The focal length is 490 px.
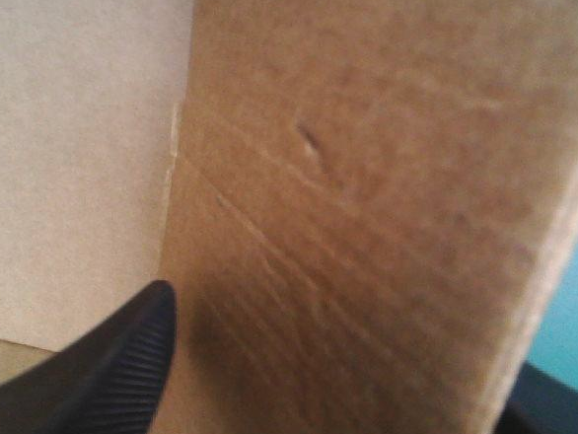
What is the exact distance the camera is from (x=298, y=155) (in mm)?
92

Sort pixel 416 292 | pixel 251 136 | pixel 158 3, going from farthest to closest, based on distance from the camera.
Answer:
pixel 158 3 > pixel 251 136 > pixel 416 292

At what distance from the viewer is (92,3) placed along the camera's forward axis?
0.159 meters

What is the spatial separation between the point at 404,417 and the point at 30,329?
6.82 inches

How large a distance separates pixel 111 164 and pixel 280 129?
0.323 ft

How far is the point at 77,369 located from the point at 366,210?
0.053 m

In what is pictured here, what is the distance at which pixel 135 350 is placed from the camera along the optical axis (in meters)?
0.094

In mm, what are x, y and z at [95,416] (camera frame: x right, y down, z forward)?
(-29, 30, 76)

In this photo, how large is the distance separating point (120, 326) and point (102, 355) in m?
0.010

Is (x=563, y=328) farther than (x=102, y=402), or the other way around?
(x=563, y=328)

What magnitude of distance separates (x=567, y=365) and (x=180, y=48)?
0.590 ft

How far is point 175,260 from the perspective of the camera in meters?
0.156

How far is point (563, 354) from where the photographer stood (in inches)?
7.29

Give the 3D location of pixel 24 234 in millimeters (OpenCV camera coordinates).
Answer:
(-100, 6, 185)

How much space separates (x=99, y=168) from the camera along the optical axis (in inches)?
6.90

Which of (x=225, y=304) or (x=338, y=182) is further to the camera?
(x=225, y=304)

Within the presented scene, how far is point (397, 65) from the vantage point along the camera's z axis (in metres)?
0.072

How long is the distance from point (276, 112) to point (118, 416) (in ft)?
0.209

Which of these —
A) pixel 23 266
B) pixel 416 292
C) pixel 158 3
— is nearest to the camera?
pixel 416 292

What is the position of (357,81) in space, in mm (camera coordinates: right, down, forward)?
(11, -22, 79)

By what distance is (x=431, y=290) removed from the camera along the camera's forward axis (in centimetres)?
6.8

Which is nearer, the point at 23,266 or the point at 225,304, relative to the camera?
the point at 225,304

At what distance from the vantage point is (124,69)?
165 mm
